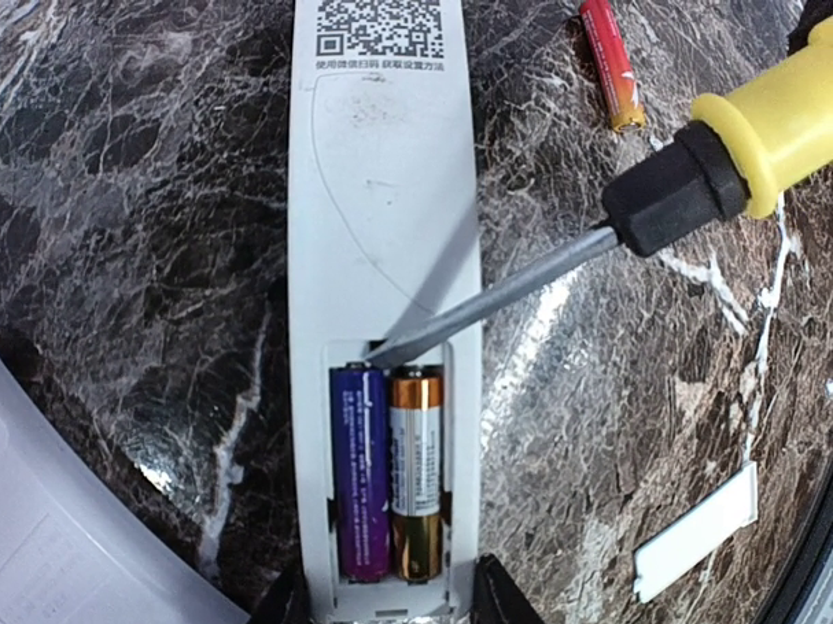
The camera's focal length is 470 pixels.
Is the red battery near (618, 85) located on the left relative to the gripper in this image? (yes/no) No.
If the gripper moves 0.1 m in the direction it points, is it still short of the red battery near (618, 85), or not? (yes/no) No.
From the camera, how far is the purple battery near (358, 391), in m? 0.083
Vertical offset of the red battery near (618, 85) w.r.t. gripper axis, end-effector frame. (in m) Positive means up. 0.106
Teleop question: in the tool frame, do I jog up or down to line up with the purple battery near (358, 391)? up
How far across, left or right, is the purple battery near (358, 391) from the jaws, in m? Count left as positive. 0.007
